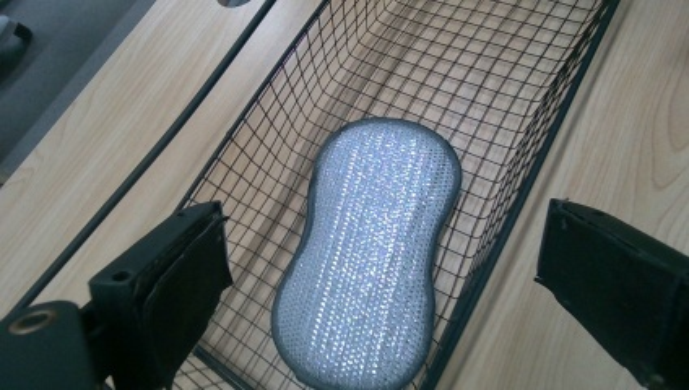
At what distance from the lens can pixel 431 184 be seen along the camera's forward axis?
0.22m

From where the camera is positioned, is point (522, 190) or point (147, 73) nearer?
point (522, 190)

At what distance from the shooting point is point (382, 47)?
0.29 metres

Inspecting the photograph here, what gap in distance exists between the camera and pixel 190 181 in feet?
0.93

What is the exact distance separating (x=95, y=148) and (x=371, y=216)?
0.27m

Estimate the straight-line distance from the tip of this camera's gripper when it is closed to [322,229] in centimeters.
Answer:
11.3

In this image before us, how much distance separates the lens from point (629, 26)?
251mm

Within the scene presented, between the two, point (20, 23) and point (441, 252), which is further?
point (20, 23)

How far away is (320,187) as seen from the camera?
0.754 ft

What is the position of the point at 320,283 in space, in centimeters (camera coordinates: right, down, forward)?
(-1.4, 5.3, 21.2)

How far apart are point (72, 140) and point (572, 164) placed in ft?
1.35

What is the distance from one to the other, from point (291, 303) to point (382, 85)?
0.577 ft

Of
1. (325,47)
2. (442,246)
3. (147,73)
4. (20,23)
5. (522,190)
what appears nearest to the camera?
(522,190)

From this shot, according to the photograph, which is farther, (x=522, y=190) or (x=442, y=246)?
(x=442, y=246)

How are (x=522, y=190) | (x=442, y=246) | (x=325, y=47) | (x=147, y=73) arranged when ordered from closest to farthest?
(x=522, y=190) < (x=442, y=246) < (x=325, y=47) < (x=147, y=73)

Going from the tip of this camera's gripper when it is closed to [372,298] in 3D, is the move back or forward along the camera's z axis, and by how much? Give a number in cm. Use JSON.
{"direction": "forward", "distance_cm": 9.0}

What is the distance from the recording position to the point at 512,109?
0.25 metres

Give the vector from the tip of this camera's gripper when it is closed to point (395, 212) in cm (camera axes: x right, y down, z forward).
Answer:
(2.2, 0.3, 10.4)

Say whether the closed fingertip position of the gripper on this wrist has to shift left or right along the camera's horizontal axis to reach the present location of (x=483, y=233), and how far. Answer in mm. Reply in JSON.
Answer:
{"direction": "right", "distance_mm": 78}

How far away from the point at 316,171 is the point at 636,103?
8.55 inches

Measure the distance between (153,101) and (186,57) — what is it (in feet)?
0.17

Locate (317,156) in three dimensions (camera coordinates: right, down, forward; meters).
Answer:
(-0.018, -0.026, 0.240)

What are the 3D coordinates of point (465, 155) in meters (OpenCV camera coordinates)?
(0.084, -0.028, 0.246)

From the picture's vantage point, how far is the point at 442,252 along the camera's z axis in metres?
0.23

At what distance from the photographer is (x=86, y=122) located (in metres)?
0.33

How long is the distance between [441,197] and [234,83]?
0.20 meters

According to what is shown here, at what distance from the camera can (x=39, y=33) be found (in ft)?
4.28
